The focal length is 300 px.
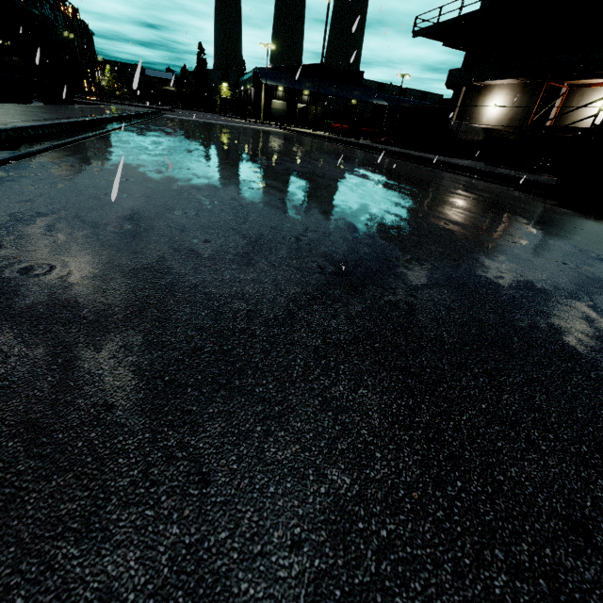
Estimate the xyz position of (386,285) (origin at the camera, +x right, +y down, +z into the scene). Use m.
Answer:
(0.57, -0.11, 2.03)

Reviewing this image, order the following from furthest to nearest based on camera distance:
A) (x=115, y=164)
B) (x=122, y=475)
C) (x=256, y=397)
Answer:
(x=115, y=164)
(x=256, y=397)
(x=122, y=475)

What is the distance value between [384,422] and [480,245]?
9.15ft

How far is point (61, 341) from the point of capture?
121 centimetres

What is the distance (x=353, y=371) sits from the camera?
4.15ft

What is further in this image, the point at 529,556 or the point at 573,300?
the point at 573,300

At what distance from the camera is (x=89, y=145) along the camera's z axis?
5801 mm

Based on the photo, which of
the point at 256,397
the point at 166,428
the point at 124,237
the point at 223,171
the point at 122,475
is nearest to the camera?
the point at 122,475

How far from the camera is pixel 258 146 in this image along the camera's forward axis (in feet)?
33.7

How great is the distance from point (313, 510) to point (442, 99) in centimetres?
9555

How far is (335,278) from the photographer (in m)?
2.02

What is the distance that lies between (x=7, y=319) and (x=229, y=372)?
3.27ft

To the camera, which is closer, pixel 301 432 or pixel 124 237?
pixel 301 432

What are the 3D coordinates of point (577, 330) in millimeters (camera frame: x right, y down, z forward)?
(1653, 172, 1809)

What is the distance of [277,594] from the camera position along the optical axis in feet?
2.11

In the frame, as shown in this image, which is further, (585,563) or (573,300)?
(573,300)

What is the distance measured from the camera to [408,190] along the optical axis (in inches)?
227

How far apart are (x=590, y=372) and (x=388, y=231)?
208 cm

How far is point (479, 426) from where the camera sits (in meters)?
1.09

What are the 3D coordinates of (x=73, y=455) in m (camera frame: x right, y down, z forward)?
(-0.63, 0.43, 0.84)

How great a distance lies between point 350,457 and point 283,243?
1.84m

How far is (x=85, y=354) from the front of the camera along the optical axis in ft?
3.82

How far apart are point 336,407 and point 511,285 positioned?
6.39ft
